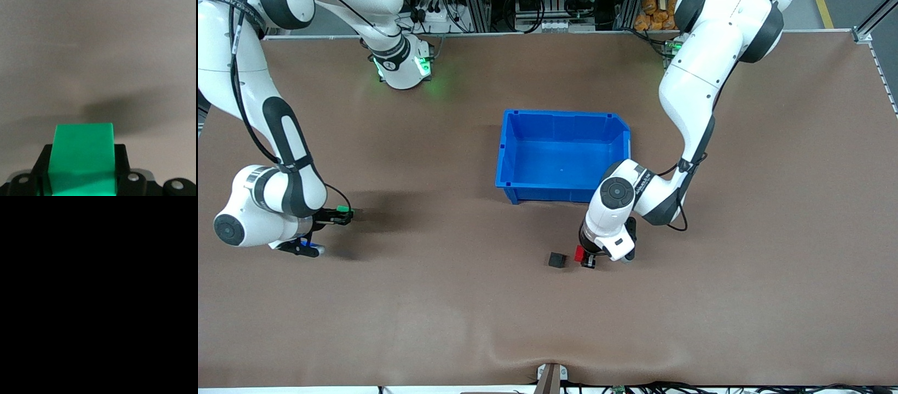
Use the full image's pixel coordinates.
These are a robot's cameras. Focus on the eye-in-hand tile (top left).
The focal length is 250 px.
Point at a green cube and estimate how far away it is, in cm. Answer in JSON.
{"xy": [84, 165], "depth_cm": 13.0}
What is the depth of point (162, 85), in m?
0.163
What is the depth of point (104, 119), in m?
0.177
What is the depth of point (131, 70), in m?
0.156
